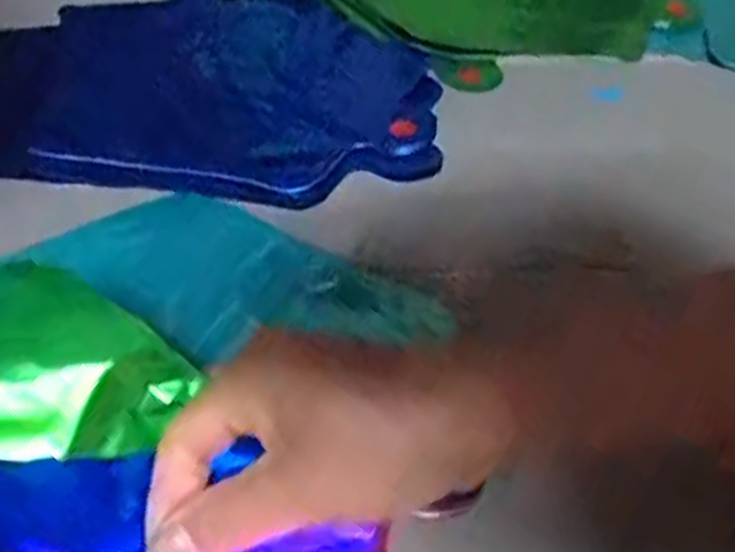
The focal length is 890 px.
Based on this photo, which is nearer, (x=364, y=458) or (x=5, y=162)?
(x=364, y=458)

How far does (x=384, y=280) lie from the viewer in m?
0.41

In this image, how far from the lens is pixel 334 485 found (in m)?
0.29

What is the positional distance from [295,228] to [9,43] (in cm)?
26.9

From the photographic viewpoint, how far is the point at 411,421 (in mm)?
289

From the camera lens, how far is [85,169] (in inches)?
18.78

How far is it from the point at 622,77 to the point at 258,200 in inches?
10.26

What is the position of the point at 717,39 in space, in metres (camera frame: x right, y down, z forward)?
(0.311, -0.210, 0.790)

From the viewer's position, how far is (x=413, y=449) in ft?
0.96

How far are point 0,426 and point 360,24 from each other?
1.320 feet

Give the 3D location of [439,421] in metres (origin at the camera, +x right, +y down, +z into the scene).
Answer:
(0.023, 0.047, 0.288)

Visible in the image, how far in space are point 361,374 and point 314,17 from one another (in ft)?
1.28

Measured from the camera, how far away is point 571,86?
1.867 ft

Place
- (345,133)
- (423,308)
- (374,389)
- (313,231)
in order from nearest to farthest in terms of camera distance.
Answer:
(374,389) < (423,308) < (313,231) < (345,133)

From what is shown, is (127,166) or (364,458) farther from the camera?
(127,166)

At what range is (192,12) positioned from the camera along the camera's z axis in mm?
638

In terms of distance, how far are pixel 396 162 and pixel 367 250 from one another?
76 millimetres

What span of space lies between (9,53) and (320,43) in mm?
201

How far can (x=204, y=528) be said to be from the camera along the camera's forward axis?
0.28 metres

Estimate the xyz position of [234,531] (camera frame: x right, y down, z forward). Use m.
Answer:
(-0.042, 0.081, 0.284)

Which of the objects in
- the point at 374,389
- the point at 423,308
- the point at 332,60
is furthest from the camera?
the point at 332,60

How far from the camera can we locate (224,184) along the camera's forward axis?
1.565ft

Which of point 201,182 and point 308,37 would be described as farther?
point 308,37
